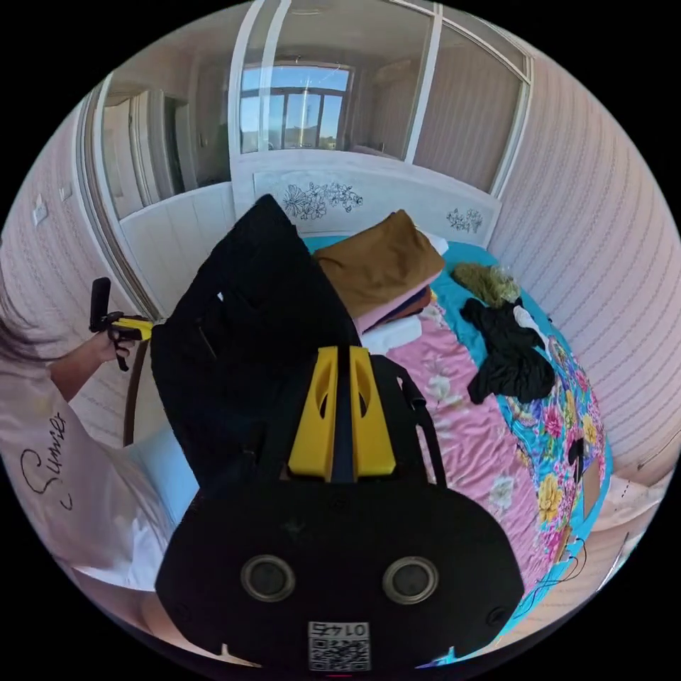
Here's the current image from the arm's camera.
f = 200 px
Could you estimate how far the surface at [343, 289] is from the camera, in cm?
41 cm.
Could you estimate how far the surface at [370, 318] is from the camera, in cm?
42 cm.
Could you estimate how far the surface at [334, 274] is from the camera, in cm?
42 cm.
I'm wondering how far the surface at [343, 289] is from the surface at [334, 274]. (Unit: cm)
4 cm.
